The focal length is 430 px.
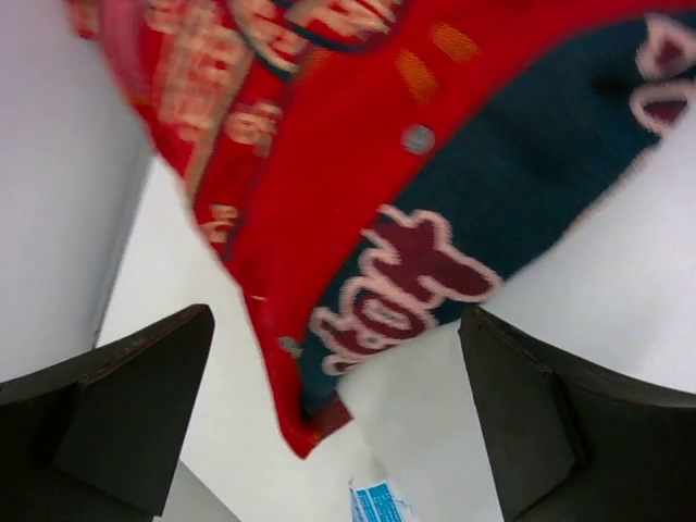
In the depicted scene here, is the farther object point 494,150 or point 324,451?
point 324,451

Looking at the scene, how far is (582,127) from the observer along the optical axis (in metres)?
0.15

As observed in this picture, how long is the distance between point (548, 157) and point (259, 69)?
5.85 inches

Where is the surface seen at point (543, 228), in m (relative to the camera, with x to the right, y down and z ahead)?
(0.073, -0.014, 0.161)

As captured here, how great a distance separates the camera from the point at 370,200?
19.1 cm

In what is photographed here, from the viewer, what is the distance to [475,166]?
167 millimetres

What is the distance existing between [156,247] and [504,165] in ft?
1.49

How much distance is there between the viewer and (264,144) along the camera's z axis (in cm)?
22.8

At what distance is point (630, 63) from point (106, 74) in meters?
0.48

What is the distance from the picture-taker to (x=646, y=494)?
0.198ft

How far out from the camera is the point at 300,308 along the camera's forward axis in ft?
0.74

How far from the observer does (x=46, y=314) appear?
552 mm

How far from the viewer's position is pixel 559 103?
0.15 meters

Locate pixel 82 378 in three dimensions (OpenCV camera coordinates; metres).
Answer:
(-0.053, 0.022, 0.082)

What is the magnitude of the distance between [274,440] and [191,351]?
1.263ft

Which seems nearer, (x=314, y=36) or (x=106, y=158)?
(x=314, y=36)
